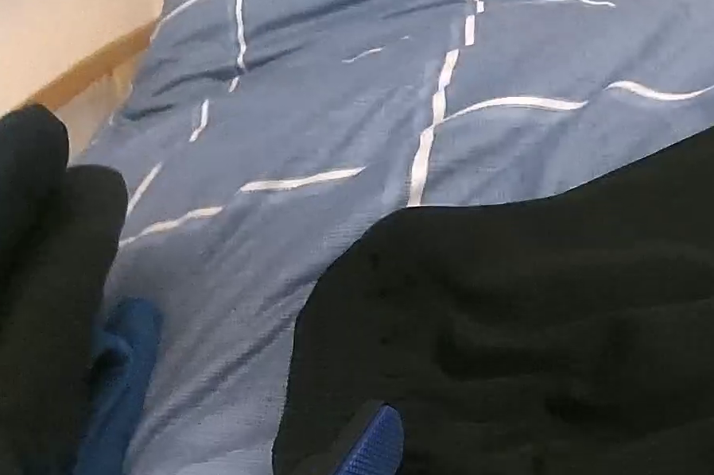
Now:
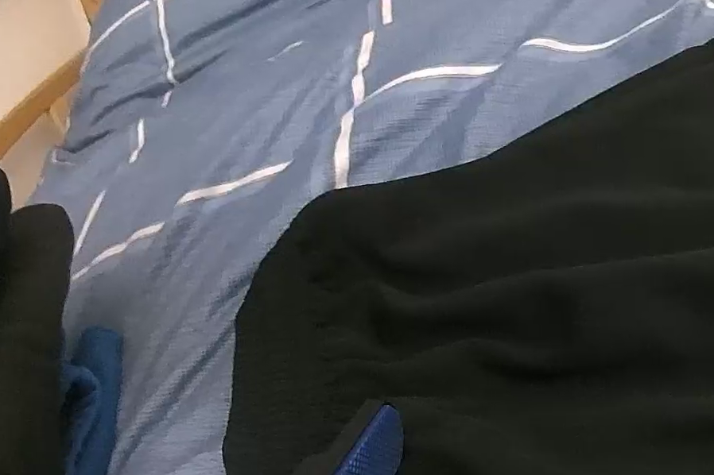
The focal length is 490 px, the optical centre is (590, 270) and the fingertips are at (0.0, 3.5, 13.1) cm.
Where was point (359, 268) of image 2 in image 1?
[430, 288]
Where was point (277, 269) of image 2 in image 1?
[344, 278]
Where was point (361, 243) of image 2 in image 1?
[433, 264]
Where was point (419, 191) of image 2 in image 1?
[496, 219]
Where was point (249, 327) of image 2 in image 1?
[308, 332]
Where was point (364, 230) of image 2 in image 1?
[437, 252]
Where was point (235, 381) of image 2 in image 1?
[290, 384]
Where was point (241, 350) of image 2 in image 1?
[298, 354]
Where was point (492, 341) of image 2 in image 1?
[555, 373]
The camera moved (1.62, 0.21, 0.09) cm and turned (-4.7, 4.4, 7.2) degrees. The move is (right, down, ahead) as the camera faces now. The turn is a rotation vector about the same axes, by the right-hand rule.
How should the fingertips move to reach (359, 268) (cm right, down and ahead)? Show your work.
Same point in image 1: (430, 288)
Lens distortion: too large to triangulate
Estimated depth ≈ 17.1 cm
Right of the camera ≈ -8.7 cm
Down from the camera ≈ -0.1 cm
From the fingertips = (right, down, depth) − fingertips = (-8.7, -0.1, 17.1) − (0.0, 3.5, 13.1) = (-8.7, -3.6, 4.0) cm
Between the fingers? no
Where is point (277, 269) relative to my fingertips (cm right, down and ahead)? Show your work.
Same point in image 1: (344, 278)
Lens distortion: too large to triangulate
Estimated depth ≈ 16.5 cm
Right of the camera ≈ -12.4 cm
Down from the camera ≈ 0.0 cm
From the fingertips = (right, down, depth) − fingertips = (-12.4, 0.0, 16.5) − (0.0, 3.5, 13.1) = (-12.4, -3.5, 3.4) cm
Between the fingers? no
